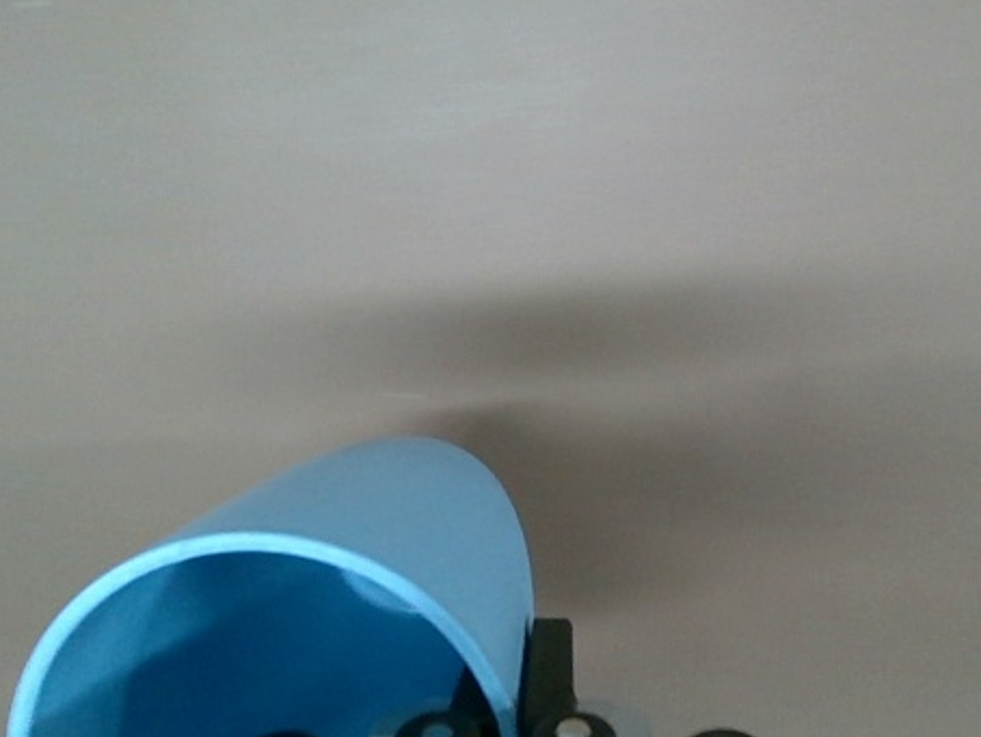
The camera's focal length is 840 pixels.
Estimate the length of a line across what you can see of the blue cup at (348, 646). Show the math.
Actual span ≈ 7.5 cm
Opposite edges: (39, 641), (523, 650)
Span in the image = √((523 − 39)² + (650 − 641)²) = 484 px
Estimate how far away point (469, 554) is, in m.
0.158
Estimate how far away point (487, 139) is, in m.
0.279
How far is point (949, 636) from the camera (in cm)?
32.7
